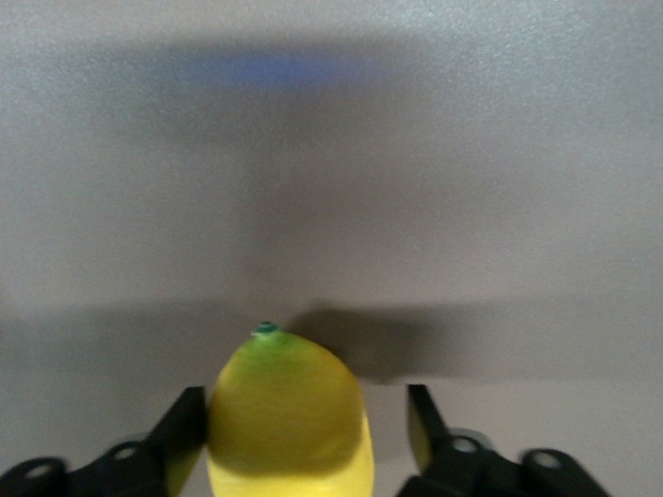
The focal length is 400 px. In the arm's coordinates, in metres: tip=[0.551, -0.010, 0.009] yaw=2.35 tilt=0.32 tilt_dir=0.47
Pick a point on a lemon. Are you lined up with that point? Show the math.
Lemon: pixel (288, 435)
Going straight down, the gripper lands at: (307, 395)
Error right in the picture ≈ -0.002 m
Error up in the picture ≈ 0.014 m, ignoring height (the point only appears below the landing spot because of the viewpoint)
Picture right, in the arm's axes = (cos(yaw), sin(yaw)) = (cos(2.35), sin(2.35)) = (-0.703, 0.711)
Picture up, in the arm's axes = (-sin(yaw), cos(yaw)) = (-0.711, -0.703)
Move = error right · picture right + error up · picture up = -0.002 · (-0.703, 0.711) + 0.014 · (-0.711, -0.703) = (-0.009, -0.011) m
Goal = tip + move = (0.551, -0.010) + (-0.009, -0.011) = (0.542, -0.021) m
Distance to move = √((-0.009)² + (-0.011)²) = 0.014 m
Lined up (within 0.02 m)? 0.014 < 0.02, so yes
